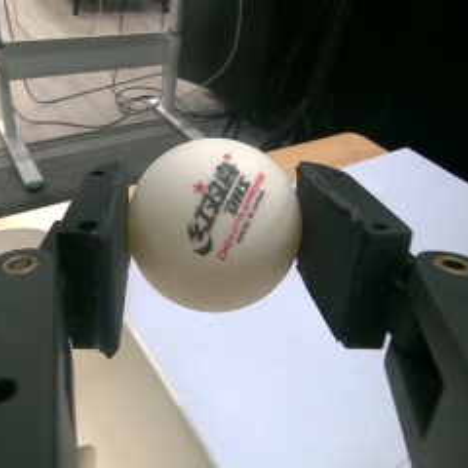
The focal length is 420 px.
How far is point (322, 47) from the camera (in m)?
1.521
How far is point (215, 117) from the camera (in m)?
2.257
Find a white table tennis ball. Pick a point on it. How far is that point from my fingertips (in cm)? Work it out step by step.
Where the fingertips would meet: pixel (203, 215), depth ≈ 10.8 cm
White table tennis ball: pixel (215, 207), depth ≈ 10.2 cm
Forward = object depth - fingertip depth = 10.2 - 10.8 = -0.6 cm
Right of the fingertips ≈ 0.3 cm
Down from the fingertips ≈ -0.2 cm
Straight-line distance = √(forward² + right² + down²) = √((-0.6)² + 0.3² + (-0.2)²) = 0.7 cm
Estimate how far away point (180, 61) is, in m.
2.206
